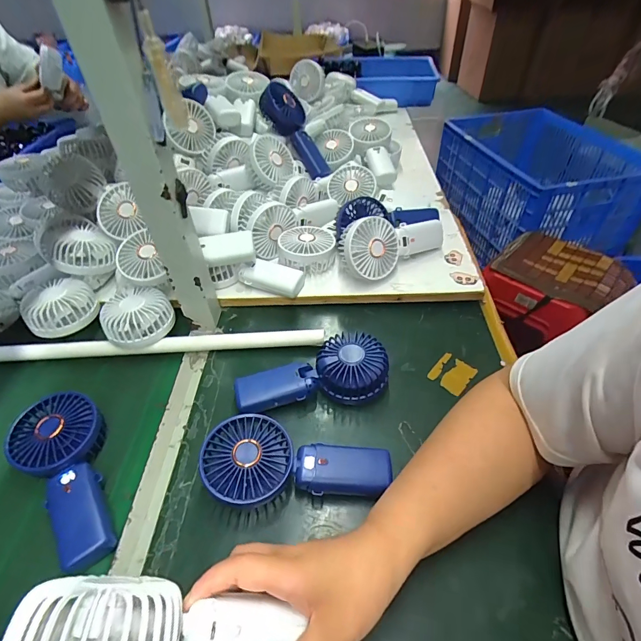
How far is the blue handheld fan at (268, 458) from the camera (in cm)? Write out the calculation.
Endpoints: (199, 464), (389, 452)
Actual size: about 19.2 cm
Size in the image = sqrt((389 - 199)^2 + (464 - 452)^2) = 190 px
Focal length: about 380 px
Depth = focal length * actual size / size in the image = 380 * 19.2 / 190 = 38.4 cm
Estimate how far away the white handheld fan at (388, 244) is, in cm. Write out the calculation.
Endpoints: (340, 241), (441, 247)
Actual size: about 15.3 cm
Size in the image = sqrt((441 - 340)^2 + (247 - 241)^2) = 101 px
Depth = focal length * actual size / size in the image = 380 * 15.3 / 101 = 57.6 cm
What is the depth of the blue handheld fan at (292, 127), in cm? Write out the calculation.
Endpoints: (266, 86), (331, 172)
Actual size: about 20.3 cm
Size in the image = sqrt((331 - 266)^2 + (172 - 86)^2) = 108 px
Depth = focal length * actual size / size in the image = 380 * 20.3 / 108 = 71.4 cm
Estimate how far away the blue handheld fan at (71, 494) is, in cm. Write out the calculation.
Endpoints: (37, 402), (112, 552)
Actual size: about 17.2 cm
Size in the image = sqrt((112 - 37)^2 + (552 - 402)^2) = 168 px
Depth = focal length * actual size / size in the image = 380 * 17.2 / 168 = 38.9 cm
